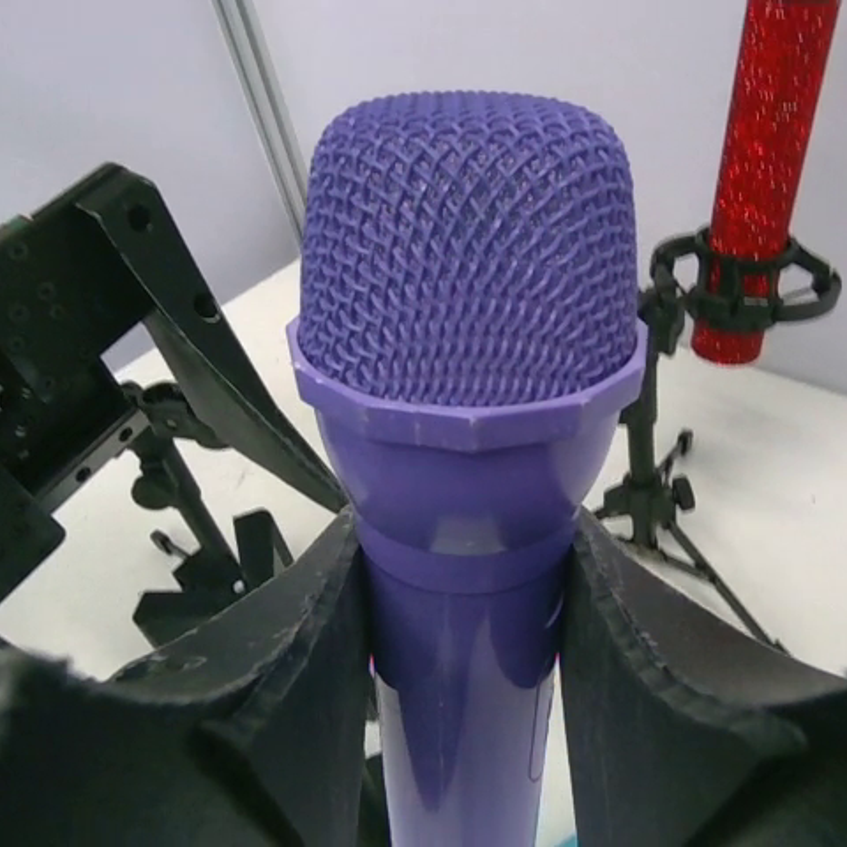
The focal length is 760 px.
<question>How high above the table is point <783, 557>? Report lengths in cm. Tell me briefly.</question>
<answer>Its height is 0.0 cm.</answer>
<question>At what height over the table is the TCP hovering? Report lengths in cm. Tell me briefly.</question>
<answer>The tips are 28.7 cm up.</answer>
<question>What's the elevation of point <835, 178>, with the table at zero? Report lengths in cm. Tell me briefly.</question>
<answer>It's 15.3 cm up.</answer>
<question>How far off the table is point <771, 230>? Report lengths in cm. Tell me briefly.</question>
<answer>It's 20.5 cm up.</answer>
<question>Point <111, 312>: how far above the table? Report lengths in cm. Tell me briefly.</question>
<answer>Its height is 28.9 cm.</answer>
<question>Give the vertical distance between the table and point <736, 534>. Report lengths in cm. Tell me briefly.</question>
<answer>It's 0.0 cm up.</answer>
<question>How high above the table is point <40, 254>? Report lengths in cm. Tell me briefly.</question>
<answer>It's 31.5 cm up.</answer>
